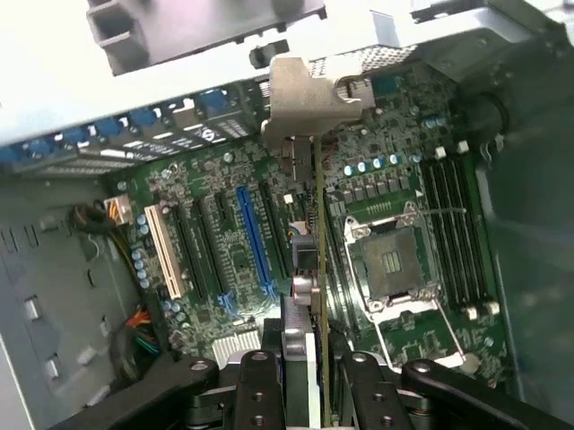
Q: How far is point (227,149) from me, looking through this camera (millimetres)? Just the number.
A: 317
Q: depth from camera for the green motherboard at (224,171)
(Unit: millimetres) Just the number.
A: 319
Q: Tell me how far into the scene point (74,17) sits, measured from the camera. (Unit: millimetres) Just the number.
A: 321
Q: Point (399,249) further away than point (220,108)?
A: Yes.
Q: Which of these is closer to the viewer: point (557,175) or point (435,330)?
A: point (557,175)
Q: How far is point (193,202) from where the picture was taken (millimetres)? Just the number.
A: 313
